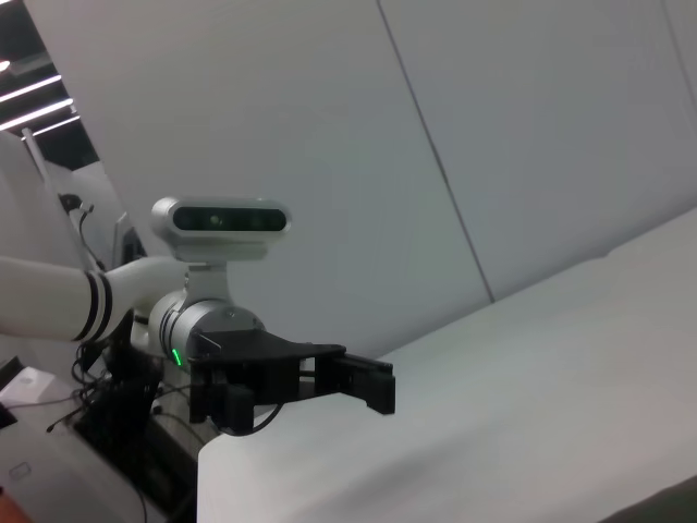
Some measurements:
Query: Say the depth of the bare worktop located at (524, 403). (Unit: mm)
Result: 599 mm
Query: What's the length of the vector from point (82, 506) to the bare worktop located at (524, 403)? (Unit: mm)
Result: 1411 mm
Query: is the camera less than 4000 mm away from point (52, 98)
Yes or no?
Result: yes
Query: Estimate the depth separation of point (66, 472) relative to point (443, 94). (Unit: mm)
Result: 744 mm
Query: At what distance from the camera does point (412, 269) appear? (Unit: mm)
Result: 914 mm
